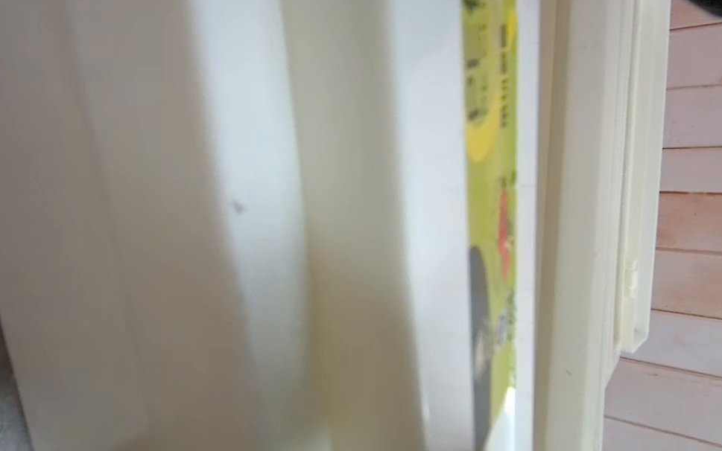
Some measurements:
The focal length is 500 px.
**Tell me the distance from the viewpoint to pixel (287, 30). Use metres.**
around 0.060m

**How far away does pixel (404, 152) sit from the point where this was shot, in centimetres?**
around 6.2cm

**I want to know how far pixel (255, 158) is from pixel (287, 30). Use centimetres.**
around 1.5cm

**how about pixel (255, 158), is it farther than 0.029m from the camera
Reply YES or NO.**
YES

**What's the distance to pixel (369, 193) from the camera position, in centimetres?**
around 6.5cm

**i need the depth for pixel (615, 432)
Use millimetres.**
around 713mm

